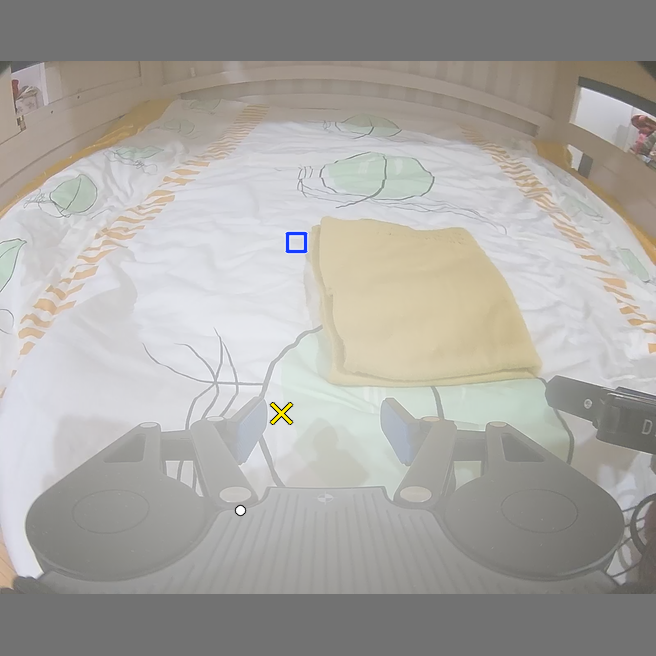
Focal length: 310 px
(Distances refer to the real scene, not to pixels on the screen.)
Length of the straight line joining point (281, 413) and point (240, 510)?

15.7 cm

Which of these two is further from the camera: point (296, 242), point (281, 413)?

point (296, 242)

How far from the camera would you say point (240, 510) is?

5.5 cm

